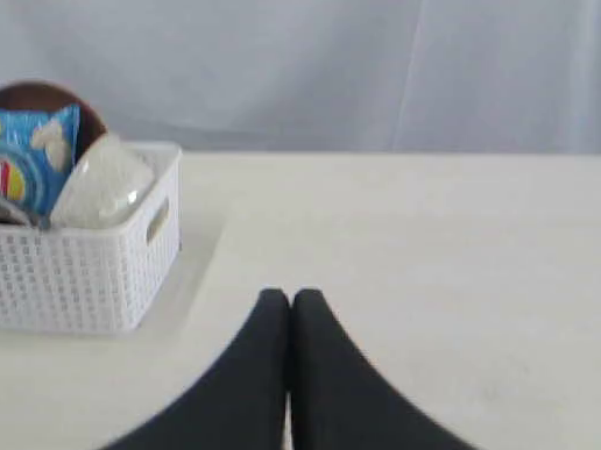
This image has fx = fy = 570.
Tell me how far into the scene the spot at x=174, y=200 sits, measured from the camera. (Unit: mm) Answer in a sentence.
The depth of the spot at x=174, y=200 is 490 millimeters.
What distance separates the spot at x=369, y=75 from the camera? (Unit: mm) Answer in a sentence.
The z-distance from the camera to the spot at x=369, y=75 is 700 millimeters.
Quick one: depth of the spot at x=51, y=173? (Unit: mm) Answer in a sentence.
The spot at x=51, y=173 lies at roughly 454 millimeters from the camera.
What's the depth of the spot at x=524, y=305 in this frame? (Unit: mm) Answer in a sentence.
Relative to the camera, the spot at x=524, y=305 sits at a depth of 457 millimeters.
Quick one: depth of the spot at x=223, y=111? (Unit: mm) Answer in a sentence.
The spot at x=223, y=111 is at a depth of 729 millimeters.
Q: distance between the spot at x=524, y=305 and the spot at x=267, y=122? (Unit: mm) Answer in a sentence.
The distance of the spot at x=524, y=305 from the spot at x=267, y=122 is about 401 millimeters.
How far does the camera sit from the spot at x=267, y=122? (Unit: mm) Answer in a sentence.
In camera coordinates, the spot at x=267, y=122 has a depth of 735 millimeters.
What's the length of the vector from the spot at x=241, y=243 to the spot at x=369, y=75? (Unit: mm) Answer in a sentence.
The vector from the spot at x=241, y=243 to the spot at x=369, y=75 has a length of 298 millimeters.
